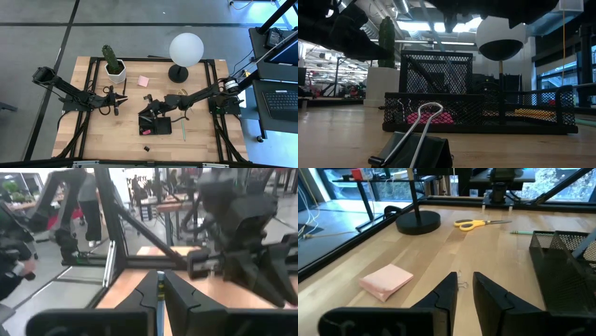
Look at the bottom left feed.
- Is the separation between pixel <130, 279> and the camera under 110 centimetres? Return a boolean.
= true
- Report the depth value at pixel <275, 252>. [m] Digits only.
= 0.20
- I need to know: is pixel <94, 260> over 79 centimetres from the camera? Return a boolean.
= false
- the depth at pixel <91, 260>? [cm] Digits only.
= 60
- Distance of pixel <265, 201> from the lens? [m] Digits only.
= 0.20
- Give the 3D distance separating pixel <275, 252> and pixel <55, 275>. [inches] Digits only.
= 91
